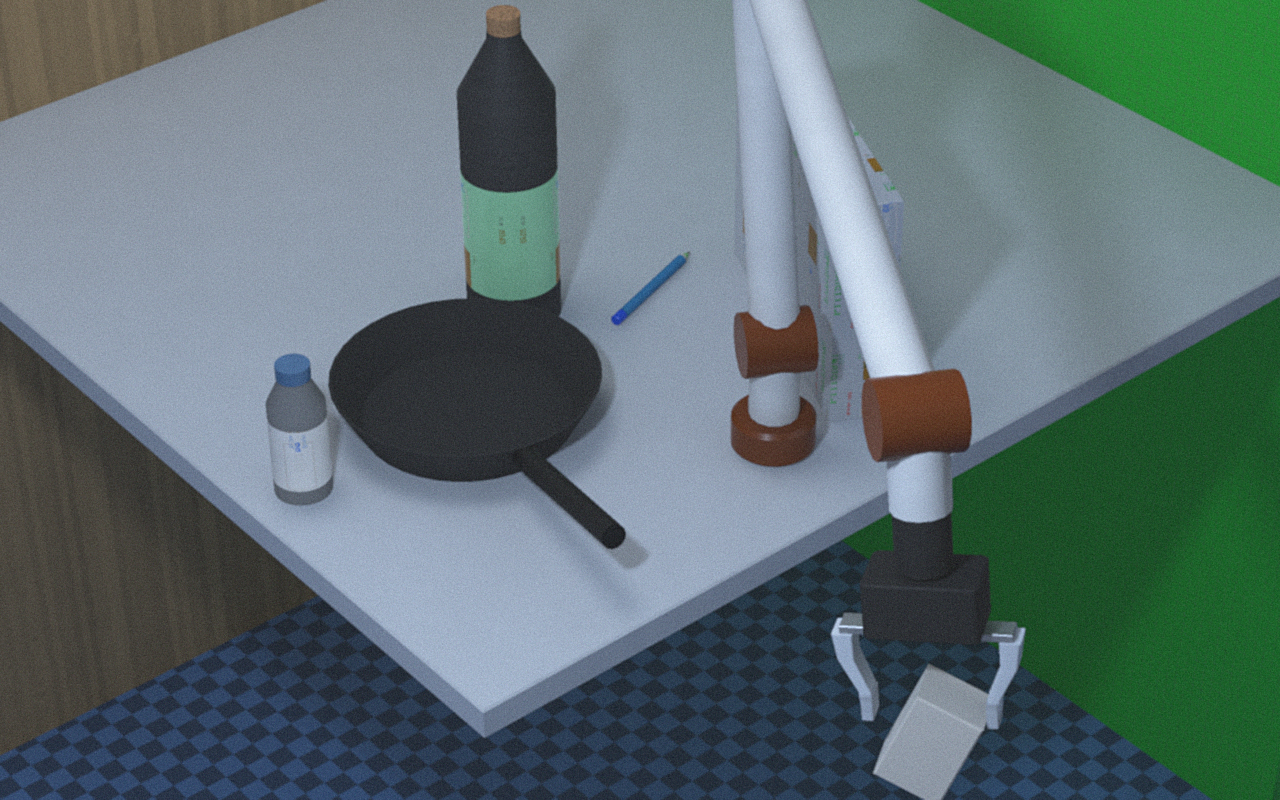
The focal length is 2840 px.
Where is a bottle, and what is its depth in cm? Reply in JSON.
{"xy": [298, 434], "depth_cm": 236.4}
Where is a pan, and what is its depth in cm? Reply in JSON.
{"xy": [473, 395], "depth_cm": 252.9}
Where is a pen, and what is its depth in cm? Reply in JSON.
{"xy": [649, 289], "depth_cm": 265.6}
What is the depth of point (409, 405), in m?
2.517
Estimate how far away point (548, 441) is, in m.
2.417
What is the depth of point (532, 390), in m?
2.535
